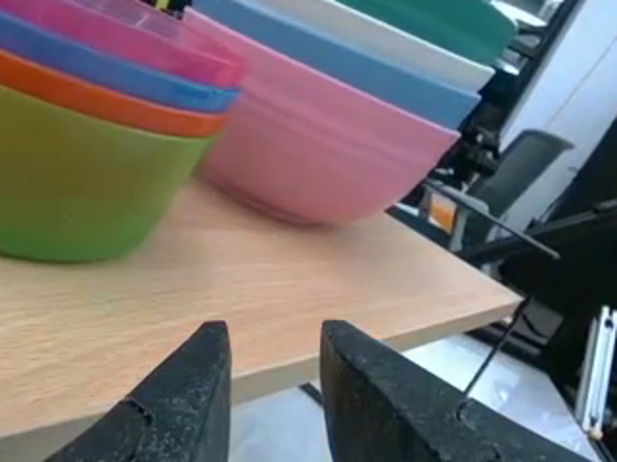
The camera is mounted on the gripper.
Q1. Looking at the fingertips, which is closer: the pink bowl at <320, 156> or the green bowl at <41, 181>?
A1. The green bowl

